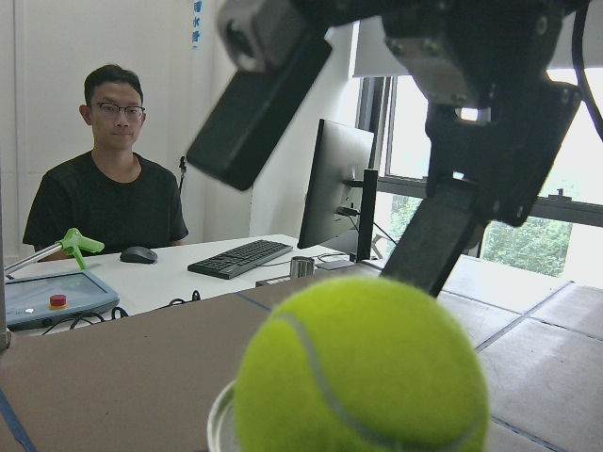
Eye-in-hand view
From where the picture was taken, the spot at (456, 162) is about 26.1 cm away.
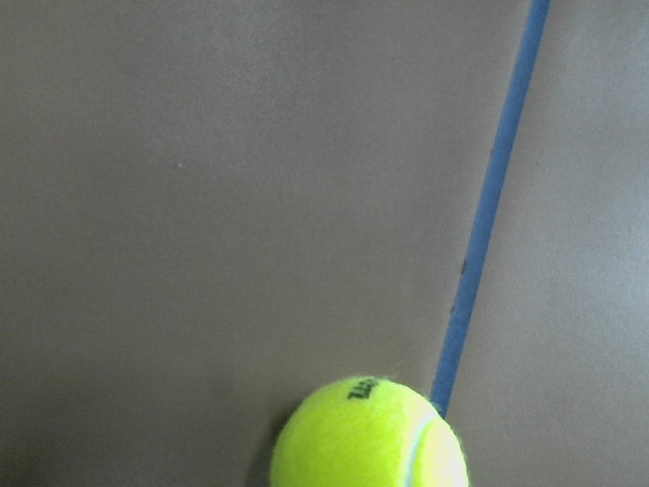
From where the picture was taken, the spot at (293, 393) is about 19.6 cm away.
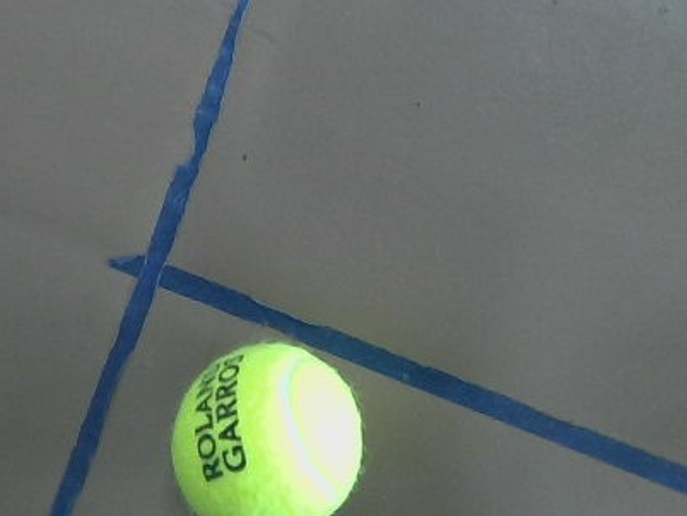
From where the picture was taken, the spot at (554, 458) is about 31.4 cm away.
